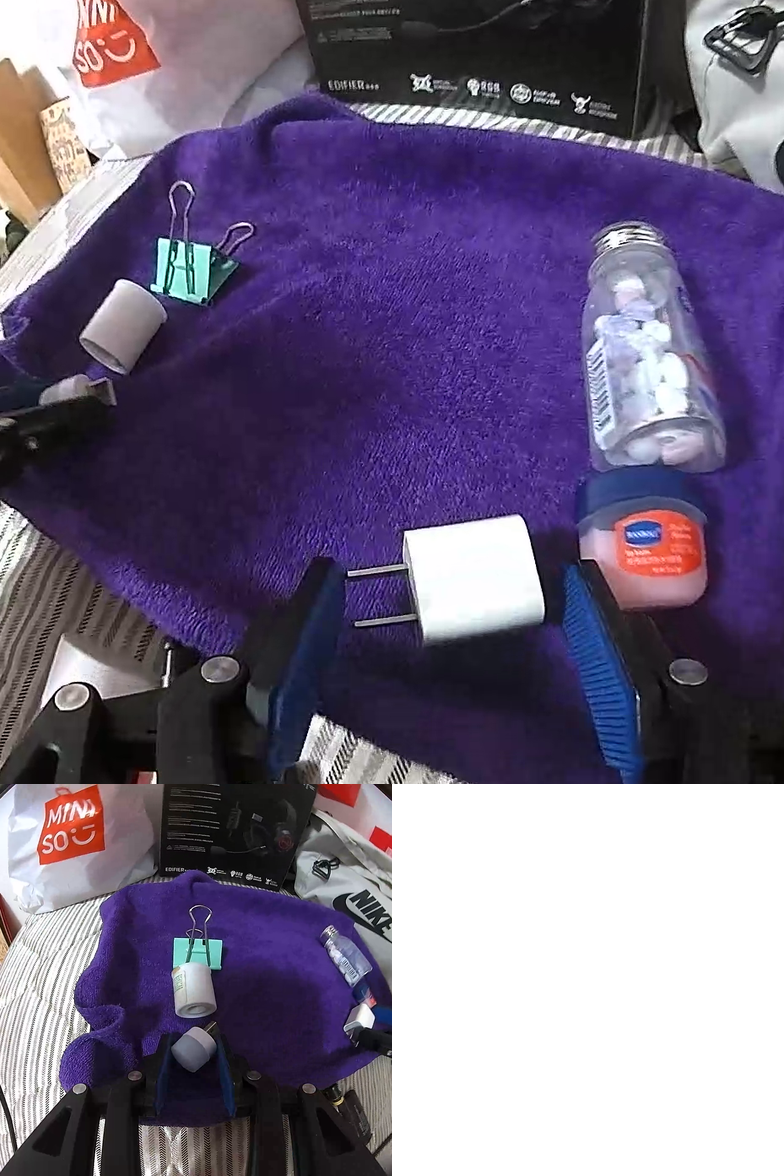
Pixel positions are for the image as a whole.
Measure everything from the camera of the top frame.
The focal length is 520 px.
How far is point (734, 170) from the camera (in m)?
0.21
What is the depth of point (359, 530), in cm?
15.1
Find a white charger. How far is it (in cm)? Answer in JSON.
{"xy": [474, 578], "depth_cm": 11.5}
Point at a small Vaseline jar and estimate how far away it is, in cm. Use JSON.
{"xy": [643, 548], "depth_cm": 12.0}
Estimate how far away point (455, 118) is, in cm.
26.7
